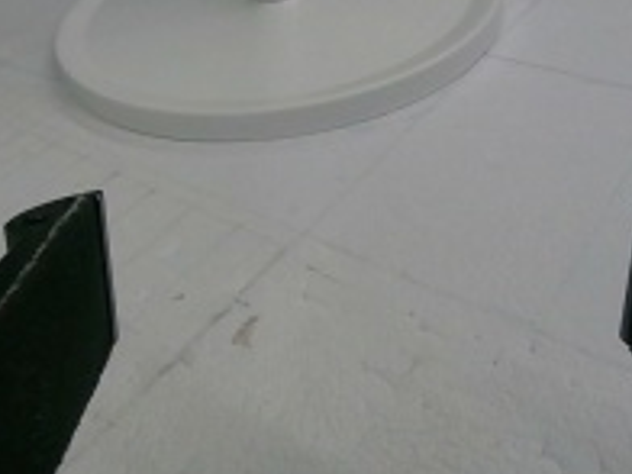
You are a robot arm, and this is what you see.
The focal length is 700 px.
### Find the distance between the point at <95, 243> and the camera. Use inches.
Estimated at 3.9 inches.

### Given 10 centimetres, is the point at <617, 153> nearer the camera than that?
no

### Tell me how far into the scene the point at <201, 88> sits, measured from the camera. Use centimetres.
Roughly 26.4 centimetres.

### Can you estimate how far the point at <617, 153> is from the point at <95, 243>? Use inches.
I get 7.2 inches.

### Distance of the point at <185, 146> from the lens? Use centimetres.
The point at <185, 146> sits about 25.5 centimetres away.

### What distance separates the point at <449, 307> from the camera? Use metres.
That's 0.187 metres.

